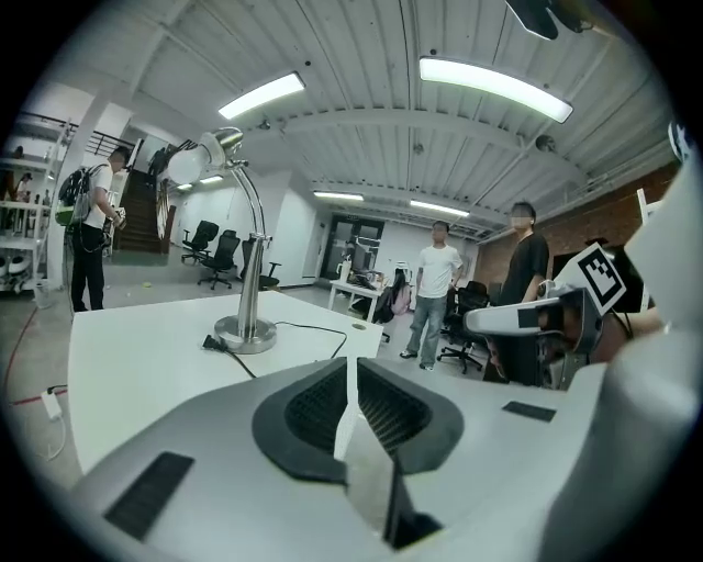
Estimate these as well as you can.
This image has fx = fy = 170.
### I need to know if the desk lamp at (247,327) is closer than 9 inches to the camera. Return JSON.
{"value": false}

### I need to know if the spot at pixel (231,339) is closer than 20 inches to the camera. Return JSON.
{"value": true}

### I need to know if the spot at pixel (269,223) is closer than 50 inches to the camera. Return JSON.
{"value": false}

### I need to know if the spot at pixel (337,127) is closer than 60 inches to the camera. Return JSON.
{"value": false}

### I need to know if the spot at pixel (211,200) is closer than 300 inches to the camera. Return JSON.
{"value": true}

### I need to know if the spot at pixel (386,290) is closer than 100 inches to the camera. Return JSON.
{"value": true}

